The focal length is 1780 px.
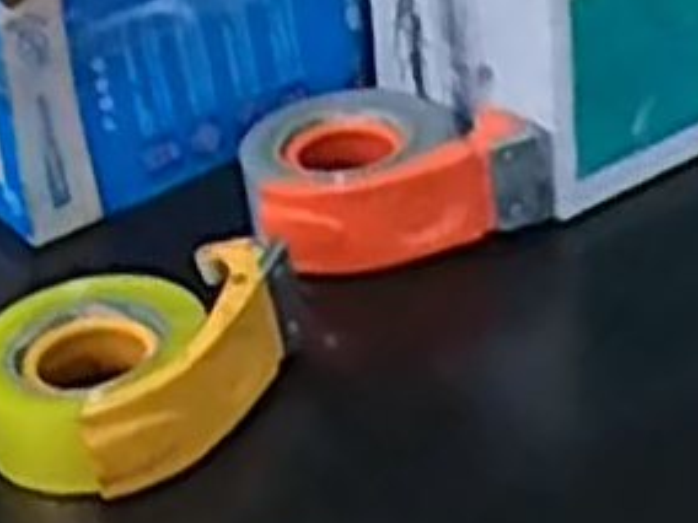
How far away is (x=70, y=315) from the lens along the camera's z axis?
907 mm

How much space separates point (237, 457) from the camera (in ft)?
2.908

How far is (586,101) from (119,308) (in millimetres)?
288

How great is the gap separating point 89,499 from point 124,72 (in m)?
0.296

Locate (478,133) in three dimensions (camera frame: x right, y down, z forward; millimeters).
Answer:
(72, -72, 1006)

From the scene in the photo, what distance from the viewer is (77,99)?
1039mm

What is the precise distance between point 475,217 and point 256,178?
12.8 centimetres

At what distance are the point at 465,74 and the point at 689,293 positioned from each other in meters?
0.178

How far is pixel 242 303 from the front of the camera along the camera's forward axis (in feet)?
2.922

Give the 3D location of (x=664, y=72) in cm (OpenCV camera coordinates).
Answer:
(18.0, -10.8, 103.2)

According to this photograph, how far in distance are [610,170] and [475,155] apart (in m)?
0.088

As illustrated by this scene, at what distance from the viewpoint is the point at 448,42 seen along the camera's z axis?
41.10 inches

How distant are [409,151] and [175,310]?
199 millimetres

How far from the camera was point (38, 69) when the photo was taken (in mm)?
1007

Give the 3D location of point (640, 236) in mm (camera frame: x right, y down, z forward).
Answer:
(168, -14, 1048)

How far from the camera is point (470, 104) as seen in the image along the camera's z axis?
1.054 m

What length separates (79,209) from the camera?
42.06 inches

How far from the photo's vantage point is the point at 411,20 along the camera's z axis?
42.72 inches
